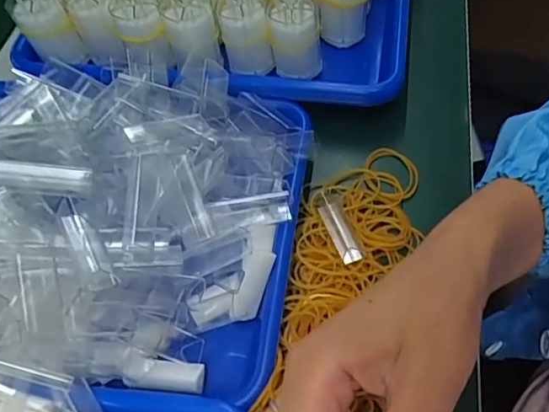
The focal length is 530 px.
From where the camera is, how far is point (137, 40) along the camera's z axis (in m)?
0.446

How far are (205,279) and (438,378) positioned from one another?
184 millimetres

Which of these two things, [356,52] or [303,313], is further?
[356,52]

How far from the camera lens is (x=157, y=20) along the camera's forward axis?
0.438 meters

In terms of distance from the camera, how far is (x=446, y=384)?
0.607 feet

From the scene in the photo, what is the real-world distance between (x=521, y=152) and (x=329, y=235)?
0.144 metres

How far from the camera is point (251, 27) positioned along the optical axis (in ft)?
1.412

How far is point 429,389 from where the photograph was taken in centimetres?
18.3

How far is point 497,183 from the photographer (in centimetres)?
26.6

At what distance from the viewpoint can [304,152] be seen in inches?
15.80

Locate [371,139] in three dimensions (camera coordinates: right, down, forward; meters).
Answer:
(0.086, -0.059, 0.460)

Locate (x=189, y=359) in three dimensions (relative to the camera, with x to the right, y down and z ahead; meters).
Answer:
(-0.052, 0.097, 0.337)

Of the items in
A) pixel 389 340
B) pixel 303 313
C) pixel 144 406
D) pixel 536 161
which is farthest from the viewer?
pixel 303 313

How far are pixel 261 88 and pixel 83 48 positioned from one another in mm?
163

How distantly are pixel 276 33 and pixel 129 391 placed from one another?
0.919ft

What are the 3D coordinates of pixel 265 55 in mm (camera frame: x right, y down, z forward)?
(-6, -126, 453)

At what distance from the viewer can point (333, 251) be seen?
0.361 meters

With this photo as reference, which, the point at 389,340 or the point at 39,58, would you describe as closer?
the point at 389,340

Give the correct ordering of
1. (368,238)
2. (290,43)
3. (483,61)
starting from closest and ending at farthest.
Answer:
(368,238) → (290,43) → (483,61)

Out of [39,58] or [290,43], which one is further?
[39,58]

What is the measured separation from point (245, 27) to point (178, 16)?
0.168 feet

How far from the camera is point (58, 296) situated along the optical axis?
0.325 meters

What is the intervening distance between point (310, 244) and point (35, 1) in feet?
0.973
